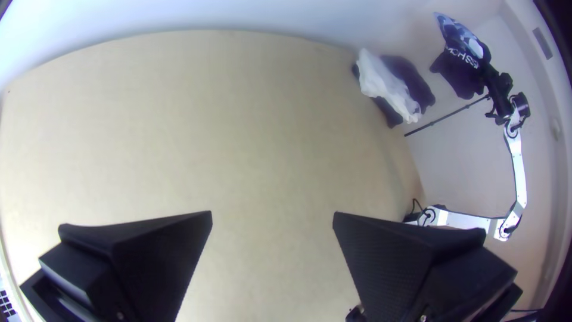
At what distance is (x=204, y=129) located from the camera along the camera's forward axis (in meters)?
0.324

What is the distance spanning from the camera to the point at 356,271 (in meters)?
0.080

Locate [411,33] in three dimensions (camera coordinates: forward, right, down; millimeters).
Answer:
(804, 816, -767)

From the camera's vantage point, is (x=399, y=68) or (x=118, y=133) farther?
(x=399, y=68)

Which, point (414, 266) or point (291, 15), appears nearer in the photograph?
point (414, 266)

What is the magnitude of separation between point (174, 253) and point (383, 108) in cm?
76.5

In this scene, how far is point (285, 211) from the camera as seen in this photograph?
0.351m

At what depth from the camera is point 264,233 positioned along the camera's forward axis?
320 mm

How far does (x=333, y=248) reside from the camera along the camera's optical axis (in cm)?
37.7

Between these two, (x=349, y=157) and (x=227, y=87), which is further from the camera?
(x=349, y=157)

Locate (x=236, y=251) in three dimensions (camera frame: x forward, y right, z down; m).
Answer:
(0.290, -0.053, 0.132)

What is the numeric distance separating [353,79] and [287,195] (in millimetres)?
508

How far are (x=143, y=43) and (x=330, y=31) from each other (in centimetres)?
69.9

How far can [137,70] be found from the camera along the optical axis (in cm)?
28.9

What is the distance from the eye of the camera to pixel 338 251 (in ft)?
1.248

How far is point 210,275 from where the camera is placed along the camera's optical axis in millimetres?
259

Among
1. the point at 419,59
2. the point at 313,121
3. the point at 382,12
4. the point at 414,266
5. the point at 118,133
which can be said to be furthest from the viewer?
the point at 419,59

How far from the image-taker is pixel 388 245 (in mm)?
60

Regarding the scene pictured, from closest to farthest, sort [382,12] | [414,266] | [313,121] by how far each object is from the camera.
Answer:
[414,266], [313,121], [382,12]

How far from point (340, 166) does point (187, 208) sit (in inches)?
13.21

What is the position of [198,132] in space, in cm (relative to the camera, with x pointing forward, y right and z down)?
(31.7, -11.9, -5.4)

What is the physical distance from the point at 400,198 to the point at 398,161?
13.9 centimetres

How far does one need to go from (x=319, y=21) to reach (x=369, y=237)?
0.780m
